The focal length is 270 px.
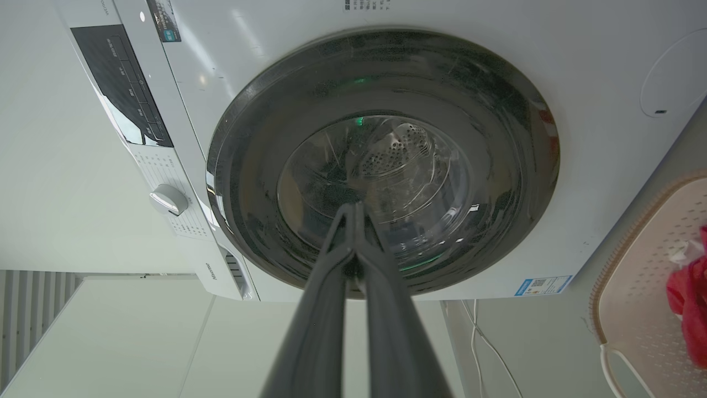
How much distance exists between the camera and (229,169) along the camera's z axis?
1.157ft

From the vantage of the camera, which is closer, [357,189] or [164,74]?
[164,74]

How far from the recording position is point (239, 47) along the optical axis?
1.010 ft

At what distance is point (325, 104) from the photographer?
311 mm

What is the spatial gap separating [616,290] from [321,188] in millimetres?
488

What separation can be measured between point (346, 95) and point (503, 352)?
3.553 ft

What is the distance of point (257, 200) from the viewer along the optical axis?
403mm

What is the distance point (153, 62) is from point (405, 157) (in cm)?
36.5

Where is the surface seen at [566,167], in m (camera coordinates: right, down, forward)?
(0.332, -0.043, 0.413)

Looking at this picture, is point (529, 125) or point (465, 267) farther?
point (465, 267)

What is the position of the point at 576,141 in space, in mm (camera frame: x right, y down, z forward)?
(327, -78, 387)

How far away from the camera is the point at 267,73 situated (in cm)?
29.5

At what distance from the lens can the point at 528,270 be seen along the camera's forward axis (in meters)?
0.56

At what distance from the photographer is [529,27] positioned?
29.9cm

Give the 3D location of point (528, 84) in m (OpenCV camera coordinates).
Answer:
(0.203, -0.127, 0.307)

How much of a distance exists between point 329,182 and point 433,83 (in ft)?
0.76

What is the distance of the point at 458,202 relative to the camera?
447 millimetres

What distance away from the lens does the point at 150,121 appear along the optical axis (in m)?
0.37

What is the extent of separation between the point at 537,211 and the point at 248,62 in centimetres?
45.1
